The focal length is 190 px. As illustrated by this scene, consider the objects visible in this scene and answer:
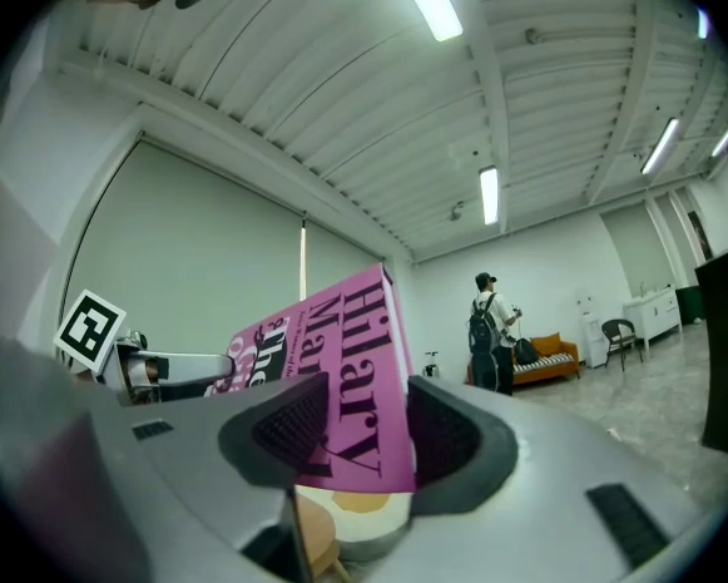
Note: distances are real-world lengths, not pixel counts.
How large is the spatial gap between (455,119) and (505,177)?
3.114 feet

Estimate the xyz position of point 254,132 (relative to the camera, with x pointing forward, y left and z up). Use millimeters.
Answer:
(1239, 999, 1420)

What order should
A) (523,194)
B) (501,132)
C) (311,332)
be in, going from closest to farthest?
1. (311,332)
2. (501,132)
3. (523,194)

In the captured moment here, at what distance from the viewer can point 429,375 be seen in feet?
10.04

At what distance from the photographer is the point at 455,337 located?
3.35 m

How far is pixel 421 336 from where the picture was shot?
11.465ft

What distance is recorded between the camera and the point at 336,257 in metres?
2.31

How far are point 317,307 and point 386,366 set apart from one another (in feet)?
0.22

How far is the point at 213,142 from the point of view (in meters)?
1.03

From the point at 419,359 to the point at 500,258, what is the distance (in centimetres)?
244.0

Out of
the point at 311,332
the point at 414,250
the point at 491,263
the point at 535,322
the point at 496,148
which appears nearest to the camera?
the point at 311,332

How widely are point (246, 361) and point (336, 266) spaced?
217.6cm

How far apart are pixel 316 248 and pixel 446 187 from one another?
186.6 cm

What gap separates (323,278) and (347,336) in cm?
198.6

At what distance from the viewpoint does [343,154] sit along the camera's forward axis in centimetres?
163.5

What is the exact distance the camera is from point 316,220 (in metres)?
2.12

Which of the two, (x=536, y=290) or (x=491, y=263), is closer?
(x=536, y=290)

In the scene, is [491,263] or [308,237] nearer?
[308,237]

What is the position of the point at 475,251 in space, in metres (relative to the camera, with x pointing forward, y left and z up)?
(3.386, -2.238, 0.789)

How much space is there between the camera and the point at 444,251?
362.4cm

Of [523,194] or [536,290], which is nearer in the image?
[523,194]

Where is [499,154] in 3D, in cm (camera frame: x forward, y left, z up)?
(142.1, -141.5, 141.5)

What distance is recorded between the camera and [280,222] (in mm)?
1705
